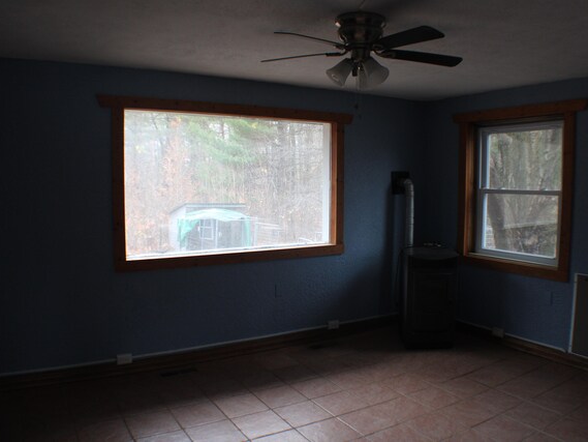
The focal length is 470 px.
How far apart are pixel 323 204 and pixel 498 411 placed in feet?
8.01

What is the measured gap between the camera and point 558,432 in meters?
2.94

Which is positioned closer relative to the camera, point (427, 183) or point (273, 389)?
point (273, 389)

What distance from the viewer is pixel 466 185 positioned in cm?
487

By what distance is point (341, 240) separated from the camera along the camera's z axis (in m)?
4.79

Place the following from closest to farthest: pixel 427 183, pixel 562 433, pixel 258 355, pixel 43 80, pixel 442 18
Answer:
pixel 442 18 → pixel 562 433 → pixel 43 80 → pixel 258 355 → pixel 427 183

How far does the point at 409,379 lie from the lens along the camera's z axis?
148 inches

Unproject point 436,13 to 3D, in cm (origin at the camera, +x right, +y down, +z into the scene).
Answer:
(73, -106, 239)

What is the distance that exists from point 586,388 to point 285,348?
2490mm

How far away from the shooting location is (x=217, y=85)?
407 cm

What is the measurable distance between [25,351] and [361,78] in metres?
3.06

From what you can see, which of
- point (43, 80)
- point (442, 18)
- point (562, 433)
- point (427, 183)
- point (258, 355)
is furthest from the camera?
point (427, 183)

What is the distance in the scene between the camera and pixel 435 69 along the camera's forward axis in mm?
3635

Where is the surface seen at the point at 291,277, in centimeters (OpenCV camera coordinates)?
(-2, 55, 453)

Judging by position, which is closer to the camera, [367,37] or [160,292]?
[367,37]

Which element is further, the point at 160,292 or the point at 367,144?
the point at 367,144

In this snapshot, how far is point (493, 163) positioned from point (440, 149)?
607 millimetres

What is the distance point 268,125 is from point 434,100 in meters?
2.00

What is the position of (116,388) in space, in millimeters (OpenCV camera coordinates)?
(-1330, 1254, 3573)

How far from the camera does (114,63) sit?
11.7 feet

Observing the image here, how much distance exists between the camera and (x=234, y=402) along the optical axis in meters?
3.38

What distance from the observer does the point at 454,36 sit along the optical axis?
9.14 ft

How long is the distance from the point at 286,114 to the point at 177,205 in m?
1.31
